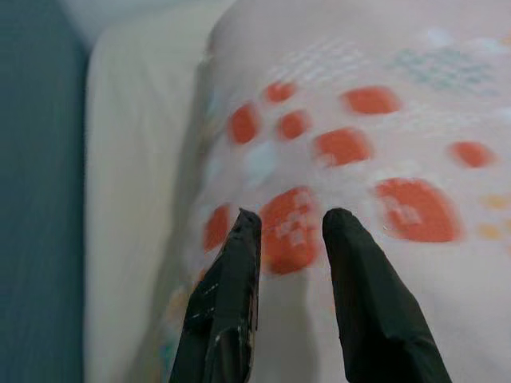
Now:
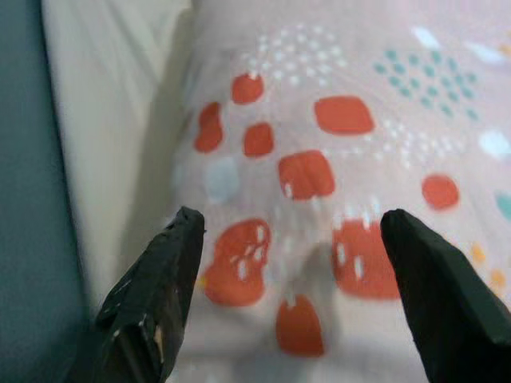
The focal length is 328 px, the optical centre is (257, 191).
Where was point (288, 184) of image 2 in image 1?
moved
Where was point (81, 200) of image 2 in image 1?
[97, 205]
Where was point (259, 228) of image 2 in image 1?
moved
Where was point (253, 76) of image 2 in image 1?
moved
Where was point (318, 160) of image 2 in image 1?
moved
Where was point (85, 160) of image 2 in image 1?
[106, 172]
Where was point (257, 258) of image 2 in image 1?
moved
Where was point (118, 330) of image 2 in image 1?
on the gripper
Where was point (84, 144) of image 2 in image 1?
[108, 158]
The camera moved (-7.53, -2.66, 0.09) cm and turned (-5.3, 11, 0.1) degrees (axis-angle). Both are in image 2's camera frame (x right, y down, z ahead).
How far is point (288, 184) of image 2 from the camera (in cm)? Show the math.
Match in image 1: it moved, so can't triangulate
Depth ≈ 15.4 cm
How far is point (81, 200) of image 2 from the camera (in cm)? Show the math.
Match in image 1: (97, 205)
Lens distortion: small
Without the rotation = (97, 205) rotated by (5.3, -11, -0.1) degrees = (10, 175)
Disparity in x = 10 - 81 = -71 px
Pixels from centre = 10 - 257 = -247 px
Depth = (focal length * move right - pixels from centre * move ahead) / disparity = (328 * (-7.53) - (-247) * 0.09) / (-71) = (-2469.84 - (-22.23)) / (-71) = -2447.61 / (-71) = 34.5 cm
